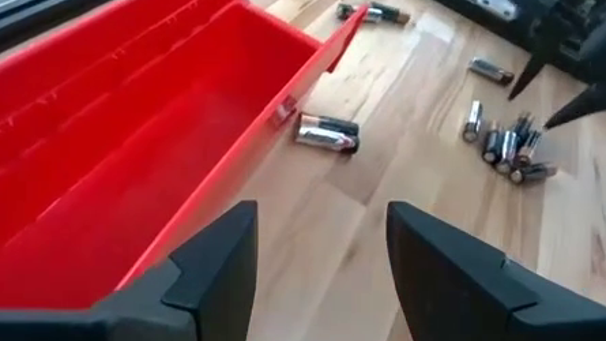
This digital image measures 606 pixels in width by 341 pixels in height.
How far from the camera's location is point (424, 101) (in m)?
0.425

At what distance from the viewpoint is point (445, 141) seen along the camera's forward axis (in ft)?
1.306

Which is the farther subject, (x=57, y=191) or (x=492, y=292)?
(x=57, y=191)

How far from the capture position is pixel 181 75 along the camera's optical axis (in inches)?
12.17

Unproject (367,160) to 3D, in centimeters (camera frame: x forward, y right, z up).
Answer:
(35.1, 5.0, 0.8)

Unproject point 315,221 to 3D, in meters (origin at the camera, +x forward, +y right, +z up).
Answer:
(0.300, 0.008, -0.034)

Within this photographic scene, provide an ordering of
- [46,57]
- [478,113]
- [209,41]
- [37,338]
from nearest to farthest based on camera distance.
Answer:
[37,338] < [46,57] < [209,41] < [478,113]

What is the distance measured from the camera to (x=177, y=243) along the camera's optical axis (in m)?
0.172

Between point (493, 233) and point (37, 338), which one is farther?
point (493, 233)

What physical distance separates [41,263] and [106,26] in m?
0.126

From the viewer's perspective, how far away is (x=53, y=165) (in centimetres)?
22.7

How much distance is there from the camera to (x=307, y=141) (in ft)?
1.103

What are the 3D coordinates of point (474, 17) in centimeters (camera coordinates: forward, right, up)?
(57.0, 22.3, 20.0)

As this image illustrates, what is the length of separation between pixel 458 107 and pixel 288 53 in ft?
0.637

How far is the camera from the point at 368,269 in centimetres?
29.1

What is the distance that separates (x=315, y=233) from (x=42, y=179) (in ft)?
0.536

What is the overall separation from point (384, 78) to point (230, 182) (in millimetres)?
252

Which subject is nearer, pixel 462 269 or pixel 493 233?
pixel 462 269

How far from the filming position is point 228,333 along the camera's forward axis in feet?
0.247

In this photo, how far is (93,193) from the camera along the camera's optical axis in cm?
25.8

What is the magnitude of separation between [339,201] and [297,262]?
61 millimetres

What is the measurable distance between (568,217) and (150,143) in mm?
350

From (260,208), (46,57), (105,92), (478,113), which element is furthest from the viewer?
(478,113)
